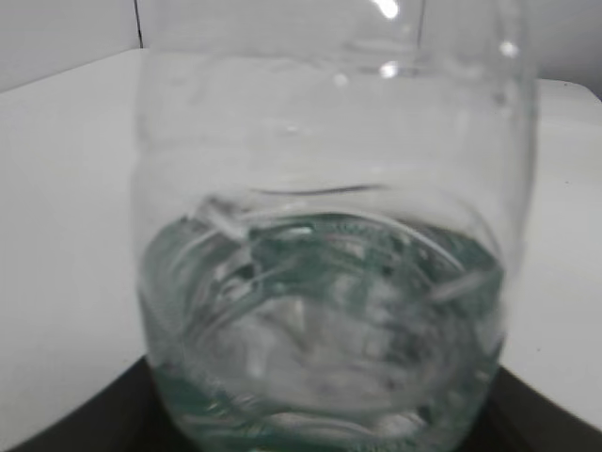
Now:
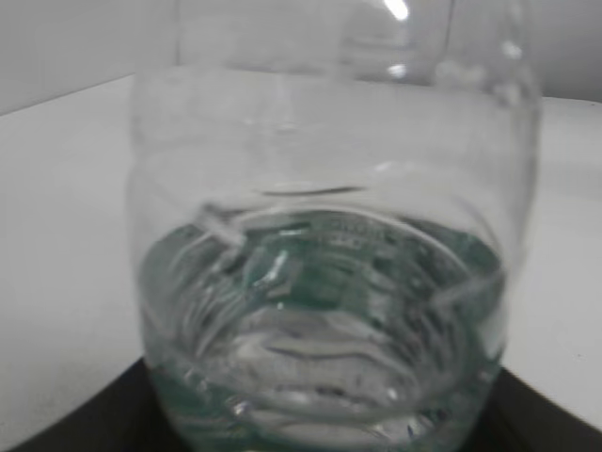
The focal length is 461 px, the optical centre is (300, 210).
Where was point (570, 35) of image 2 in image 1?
[543, 17]
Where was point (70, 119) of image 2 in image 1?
[29, 111]
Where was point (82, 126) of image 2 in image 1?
[41, 119]
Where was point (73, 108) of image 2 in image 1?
[33, 99]
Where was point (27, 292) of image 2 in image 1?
out of view
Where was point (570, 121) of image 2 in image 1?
[541, 105]
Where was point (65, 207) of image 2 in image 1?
[19, 208]
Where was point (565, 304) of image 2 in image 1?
[528, 299]
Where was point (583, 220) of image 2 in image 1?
[549, 210]
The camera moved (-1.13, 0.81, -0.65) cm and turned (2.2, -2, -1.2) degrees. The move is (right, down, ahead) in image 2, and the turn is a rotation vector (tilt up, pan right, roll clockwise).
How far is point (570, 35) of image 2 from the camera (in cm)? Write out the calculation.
Match in image 1: (543, 17)
Lens distortion: small
Corrected for the turn = (543, 17) rotated by (-2.2, 2, 1.2) degrees = (564, 39)
Shift in x = 564 - 570 = -6 px, too small to triangulate
Depth by eye: about 57.6 cm
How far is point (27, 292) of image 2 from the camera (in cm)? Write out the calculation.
Match in image 1: out of view, so can't triangulate
Depth by eye: about 21.7 cm
